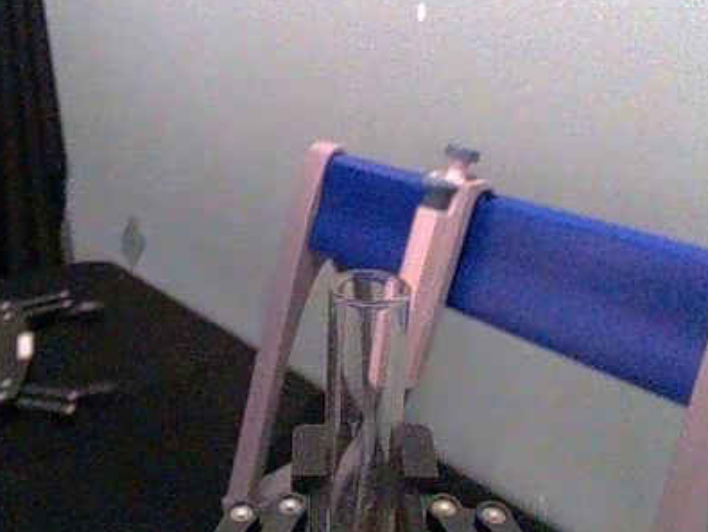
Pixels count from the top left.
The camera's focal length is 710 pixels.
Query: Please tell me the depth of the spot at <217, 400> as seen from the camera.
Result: 0.678 m
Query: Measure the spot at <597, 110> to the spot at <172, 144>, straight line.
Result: 0.525 m
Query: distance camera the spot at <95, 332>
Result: 0.798 m
